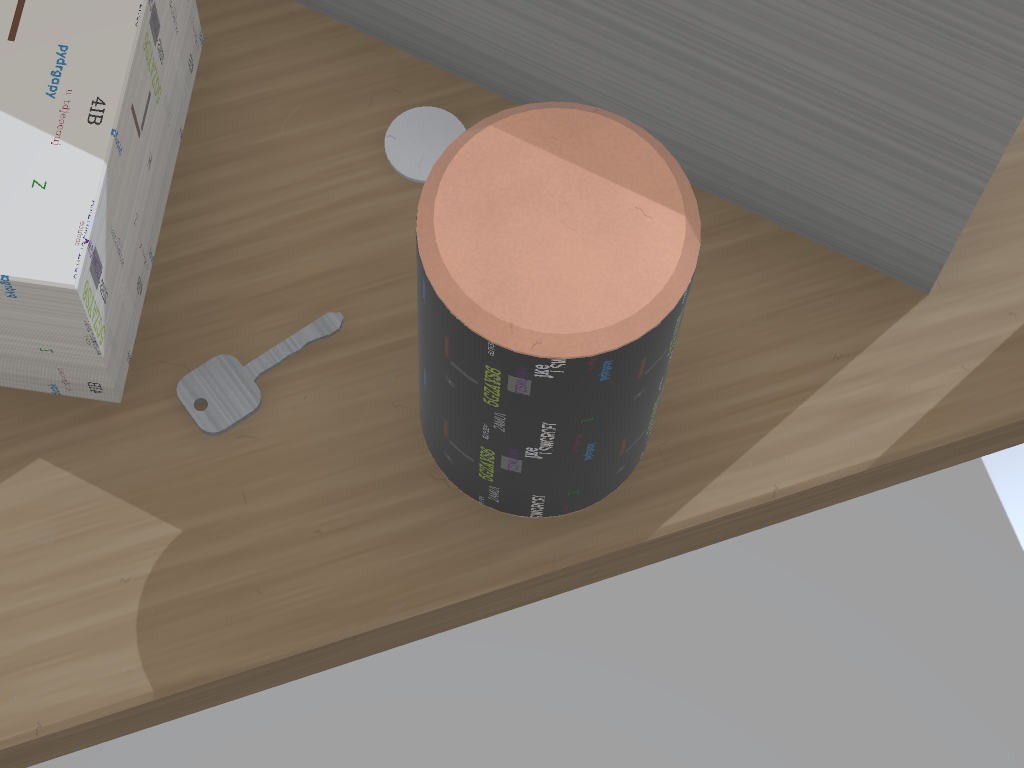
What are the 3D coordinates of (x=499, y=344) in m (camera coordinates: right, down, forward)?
(-0.003, -0.009, 0.462)

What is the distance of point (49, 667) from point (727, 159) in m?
0.237

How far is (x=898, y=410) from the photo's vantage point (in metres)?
0.587

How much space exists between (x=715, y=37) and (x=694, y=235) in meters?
0.088

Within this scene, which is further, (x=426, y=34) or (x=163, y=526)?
(x=426, y=34)

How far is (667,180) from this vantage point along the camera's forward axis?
47.5 centimetres

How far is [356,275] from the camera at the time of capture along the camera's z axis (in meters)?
0.597

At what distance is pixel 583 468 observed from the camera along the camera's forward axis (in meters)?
0.534

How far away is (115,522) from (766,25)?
0.222 meters

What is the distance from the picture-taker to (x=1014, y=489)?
1334 millimetres

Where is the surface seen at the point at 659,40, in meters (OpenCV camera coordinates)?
(0.040, -0.093, 0.553)

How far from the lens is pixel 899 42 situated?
0.503m

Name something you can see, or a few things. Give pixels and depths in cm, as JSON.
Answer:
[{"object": "can", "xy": [549, 303], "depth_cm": 46.2}, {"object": "coin", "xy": [420, 140], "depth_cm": 61.3}]

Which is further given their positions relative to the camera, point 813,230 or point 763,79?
point 813,230

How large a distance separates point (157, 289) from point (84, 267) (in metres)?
0.081

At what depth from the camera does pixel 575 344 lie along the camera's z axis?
0.460 m

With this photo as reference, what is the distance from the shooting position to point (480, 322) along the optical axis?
0.462 metres
